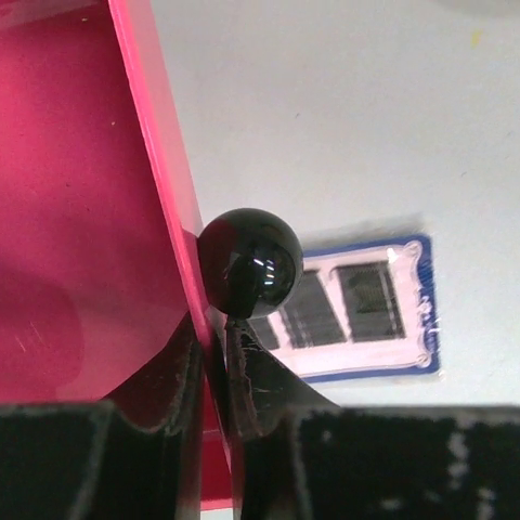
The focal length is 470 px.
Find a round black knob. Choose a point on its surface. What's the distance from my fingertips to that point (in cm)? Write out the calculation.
Where the fingertips would meet: at (216, 317), depth ≈ 14.9 cm
Round black knob: at (248, 246), depth ≈ 12.0 cm
Forward = object depth - fingertip depth = 12.0 - 14.9 = -2.9 cm
Right of the fingertips ≈ 0.9 cm
Down from the fingertips ≈ -2.2 cm
Total distance = √(forward² + right² + down²) = √((-2.9)² + 0.9² + (-2.2)²) = 3.7 cm
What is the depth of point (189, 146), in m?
0.186
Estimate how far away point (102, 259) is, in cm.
15.1
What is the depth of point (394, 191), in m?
0.180
